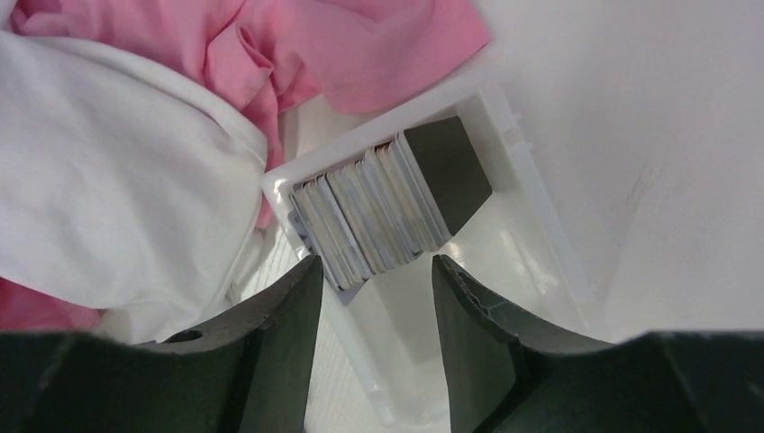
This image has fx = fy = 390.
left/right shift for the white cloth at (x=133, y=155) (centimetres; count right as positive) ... -13
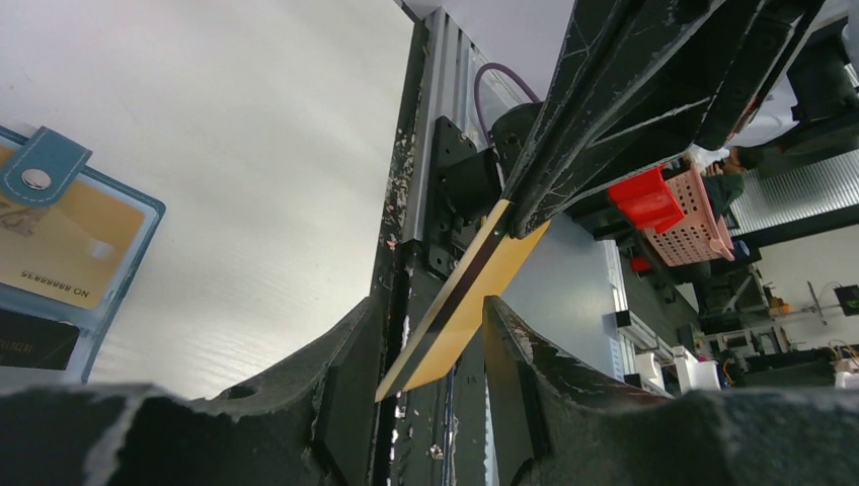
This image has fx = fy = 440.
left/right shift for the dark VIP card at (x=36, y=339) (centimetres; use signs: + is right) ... -16
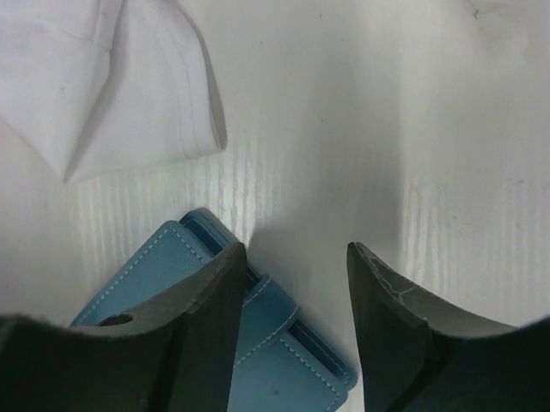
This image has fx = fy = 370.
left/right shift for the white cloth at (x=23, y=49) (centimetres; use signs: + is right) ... -10
